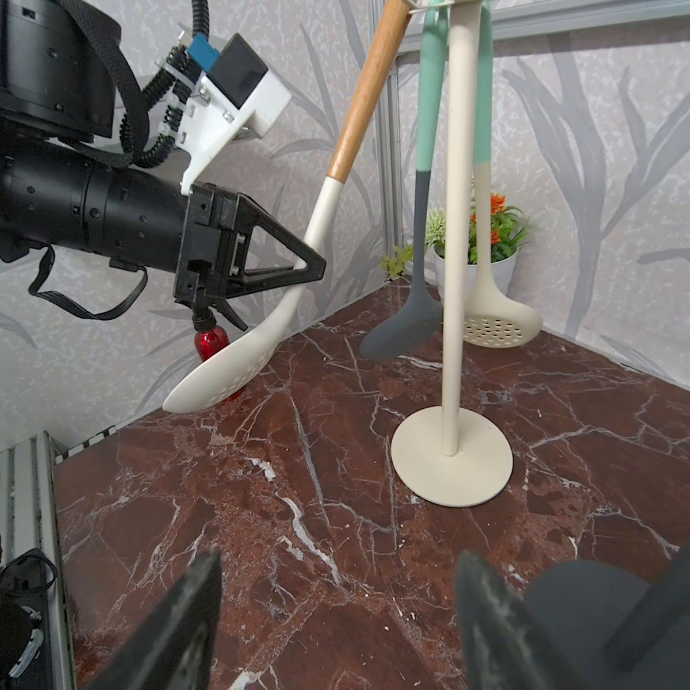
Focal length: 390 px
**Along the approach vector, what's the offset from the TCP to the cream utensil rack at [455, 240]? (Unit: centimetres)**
About 26.5 centimetres.

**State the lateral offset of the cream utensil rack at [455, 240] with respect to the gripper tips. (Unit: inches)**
3.8 inches to the right to line up with the cream utensil rack at [455, 240].

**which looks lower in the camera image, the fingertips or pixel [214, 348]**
In the camera image, the fingertips appear lower than pixel [214, 348].

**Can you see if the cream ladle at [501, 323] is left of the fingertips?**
no

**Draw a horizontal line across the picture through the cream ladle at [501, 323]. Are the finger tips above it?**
No.

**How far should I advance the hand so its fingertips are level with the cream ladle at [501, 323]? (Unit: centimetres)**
Roughly 28.7 centimetres.

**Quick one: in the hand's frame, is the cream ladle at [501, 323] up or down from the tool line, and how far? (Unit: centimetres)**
The gripper's vertical error to the cream ladle at [501, 323], expressed in its own frame, is 6.2 centimetres down.

